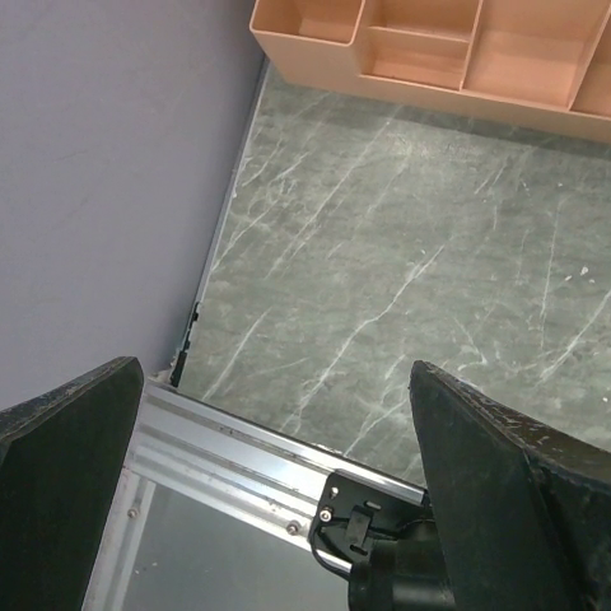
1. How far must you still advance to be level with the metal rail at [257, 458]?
4.3 in
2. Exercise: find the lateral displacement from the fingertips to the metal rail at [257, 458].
Left: 1.4 in
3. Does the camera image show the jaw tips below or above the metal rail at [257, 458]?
Above
